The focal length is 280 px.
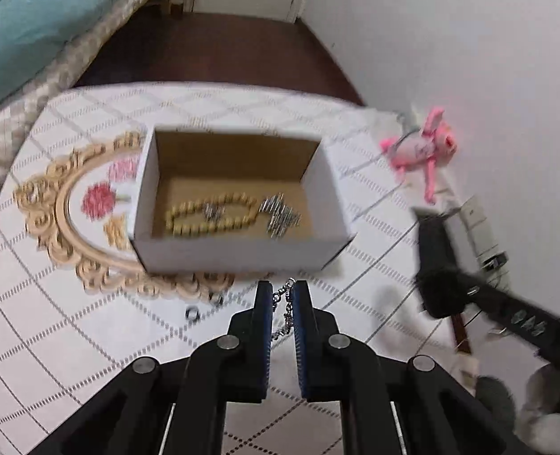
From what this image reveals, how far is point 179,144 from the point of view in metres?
0.25

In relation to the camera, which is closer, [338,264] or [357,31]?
[338,264]

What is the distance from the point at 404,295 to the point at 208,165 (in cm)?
27.0

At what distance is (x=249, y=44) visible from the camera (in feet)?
4.70

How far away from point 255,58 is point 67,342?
1.59 metres

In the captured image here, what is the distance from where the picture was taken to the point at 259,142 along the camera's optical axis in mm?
272

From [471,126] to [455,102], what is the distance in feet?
0.35

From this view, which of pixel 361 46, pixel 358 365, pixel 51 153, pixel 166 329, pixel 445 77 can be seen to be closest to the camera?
pixel 358 365

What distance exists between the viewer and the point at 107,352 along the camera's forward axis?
0.19m

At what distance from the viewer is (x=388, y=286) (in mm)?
296

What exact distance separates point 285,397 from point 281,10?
96.84 inches

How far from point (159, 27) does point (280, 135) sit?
72.23 inches

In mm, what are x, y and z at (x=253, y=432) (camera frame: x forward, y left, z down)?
(188, 23, 177)

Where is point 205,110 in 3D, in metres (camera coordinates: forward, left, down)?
(0.363, 0.109, -0.170)

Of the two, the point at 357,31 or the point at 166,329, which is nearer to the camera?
the point at 166,329

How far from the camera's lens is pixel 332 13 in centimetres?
134.1

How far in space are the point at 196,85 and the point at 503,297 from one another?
466mm

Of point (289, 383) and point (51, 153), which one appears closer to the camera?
point (289, 383)

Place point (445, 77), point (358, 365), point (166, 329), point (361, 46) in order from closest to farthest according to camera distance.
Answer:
1. point (358, 365)
2. point (166, 329)
3. point (445, 77)
4. point (361, 46)

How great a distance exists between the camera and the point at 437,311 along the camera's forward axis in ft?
0.53

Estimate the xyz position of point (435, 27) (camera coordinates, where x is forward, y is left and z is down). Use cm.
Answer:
(68.4, -57.6, -72.9)

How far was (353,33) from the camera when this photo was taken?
118.7 cm

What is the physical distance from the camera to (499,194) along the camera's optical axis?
1.968ft
